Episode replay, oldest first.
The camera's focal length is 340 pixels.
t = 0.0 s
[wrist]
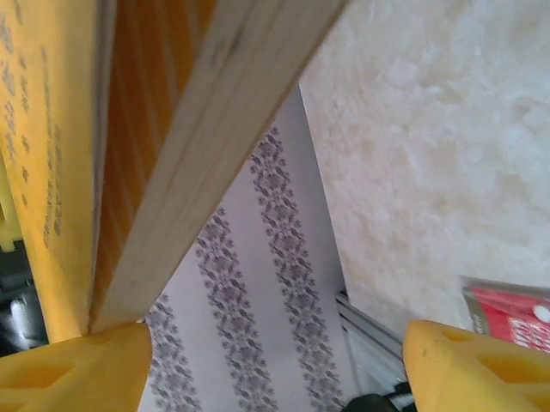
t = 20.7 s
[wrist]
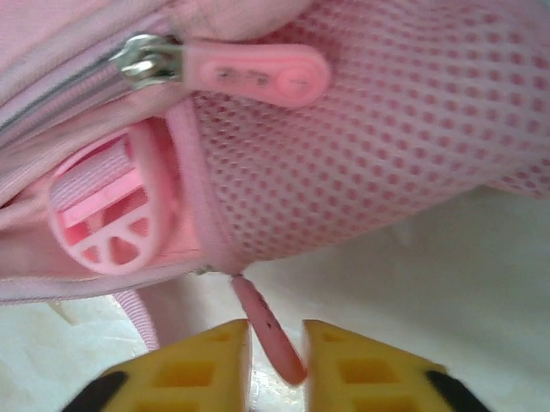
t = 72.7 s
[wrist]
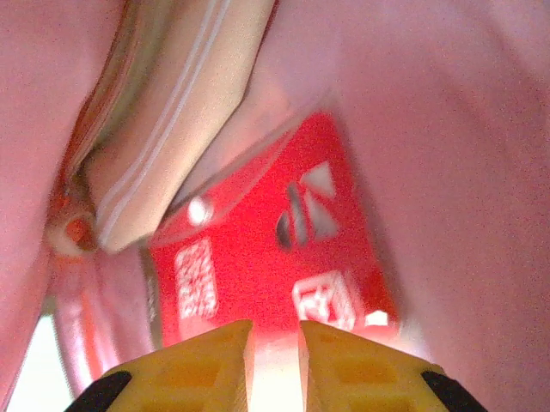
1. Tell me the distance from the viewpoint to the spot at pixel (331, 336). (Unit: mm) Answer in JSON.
{"value_mm": 80}
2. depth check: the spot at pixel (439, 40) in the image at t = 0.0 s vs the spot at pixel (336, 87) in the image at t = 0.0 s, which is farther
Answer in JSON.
{"value": "spot at pixel (336, 87) in the image at t = 0.0 s"}
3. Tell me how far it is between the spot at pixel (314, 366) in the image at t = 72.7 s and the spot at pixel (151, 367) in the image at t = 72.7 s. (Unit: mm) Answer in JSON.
{"value_mm": 32}
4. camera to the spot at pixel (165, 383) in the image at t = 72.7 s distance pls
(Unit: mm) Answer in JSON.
{"value_mm": 62}
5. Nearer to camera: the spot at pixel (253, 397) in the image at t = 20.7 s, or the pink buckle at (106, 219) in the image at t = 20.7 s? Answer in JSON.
{"value": "pink buckle at (106, 219) in the image at t = 20.7 s"}
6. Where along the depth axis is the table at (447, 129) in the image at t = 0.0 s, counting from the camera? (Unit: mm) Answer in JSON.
{"value_mm": 294}
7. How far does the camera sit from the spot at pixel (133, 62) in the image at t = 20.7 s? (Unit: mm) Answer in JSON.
{"value_mm": 68}
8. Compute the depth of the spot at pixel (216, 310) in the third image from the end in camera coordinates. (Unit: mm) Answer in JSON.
{"value_mm": 605}
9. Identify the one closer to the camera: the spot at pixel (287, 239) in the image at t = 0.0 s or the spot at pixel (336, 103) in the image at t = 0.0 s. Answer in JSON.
{"value": "spot at pixel (336, 103) in the image at t = 0.0 s"}
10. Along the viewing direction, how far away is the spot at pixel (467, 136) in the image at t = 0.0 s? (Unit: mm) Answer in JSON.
{"value_mm": 276}
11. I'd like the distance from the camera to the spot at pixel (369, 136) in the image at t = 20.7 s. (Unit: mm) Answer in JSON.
{"value_mm": 70}
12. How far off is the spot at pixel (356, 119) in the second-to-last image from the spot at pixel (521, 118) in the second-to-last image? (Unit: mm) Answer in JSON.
{"value_mm": 30}
